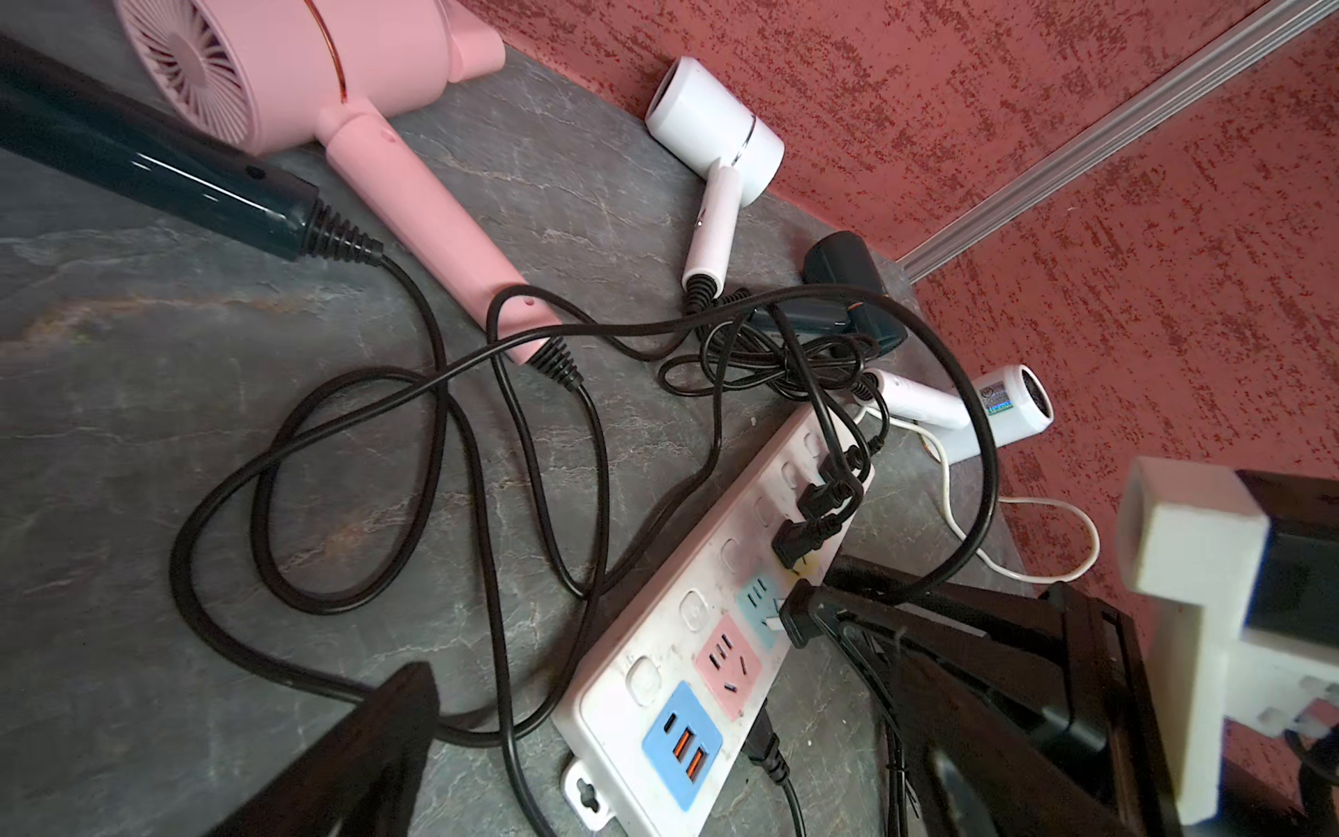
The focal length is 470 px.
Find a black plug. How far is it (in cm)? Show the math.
Pixel: (797, 538)
Edge pixels: (775, 554), (825, 516)
Apparent size = sqrt((825 - 775)**2 + (554 - 516)**2) = 63 px
Physical size ~ 3.6 cm
Depth = focal length * physical size / apparent size = 470 * 3.6 / 63 = 26.9 cm
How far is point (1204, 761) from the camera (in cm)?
12.7
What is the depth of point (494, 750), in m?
0.189
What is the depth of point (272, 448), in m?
0.178
